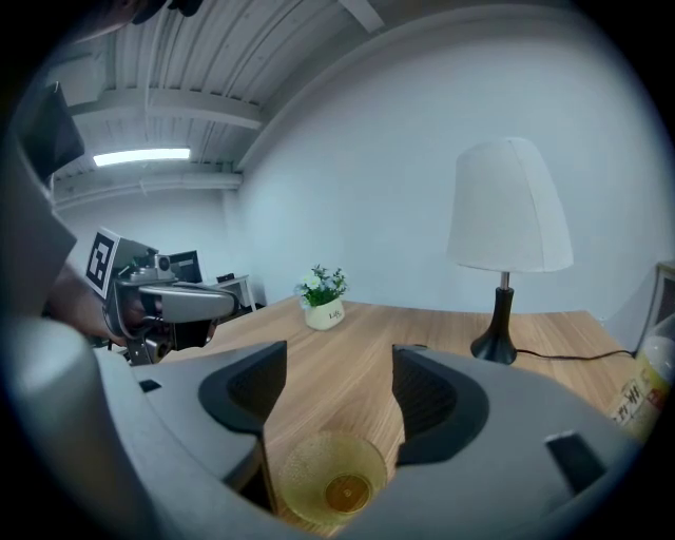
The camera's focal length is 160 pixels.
Question: Give me the range from the camera to the spot at (362, 149). (in cm)
Answer: 78.5 centimetres

Question: How far away does the spot at (285, 137) sit from the point where this was shot, in cm?
Answer: 114.2 centimetres

Question: Estimate the camera's range to the spot at (388, 142). (in cm)
Answer: 68.4 centimetres

Question: what is distance of the spot at (371, 275) to the camera
(in cm)
Answer: 95.7 centimetres

